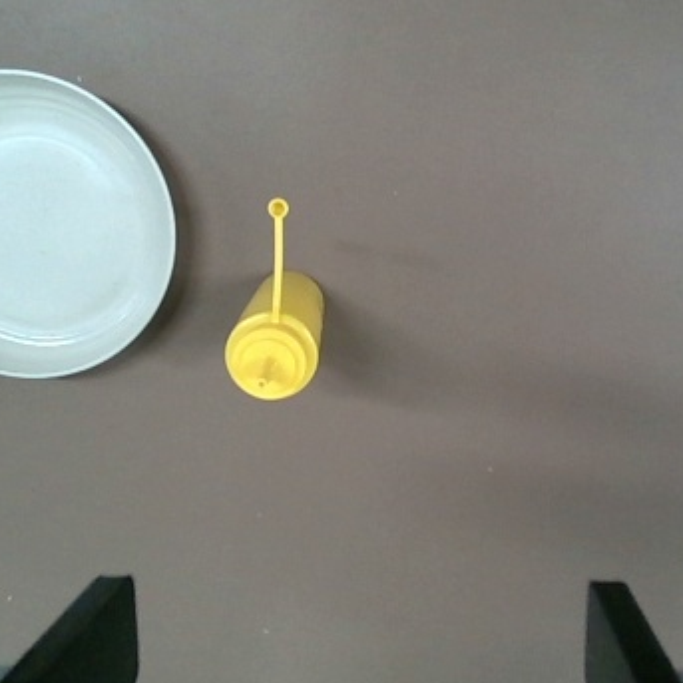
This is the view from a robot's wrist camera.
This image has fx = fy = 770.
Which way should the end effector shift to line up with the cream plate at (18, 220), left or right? left
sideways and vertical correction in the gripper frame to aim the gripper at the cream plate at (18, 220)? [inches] 9.9 inches to the left, 3.3 inches up
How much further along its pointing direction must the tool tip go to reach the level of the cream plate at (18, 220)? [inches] about 14.2 inches
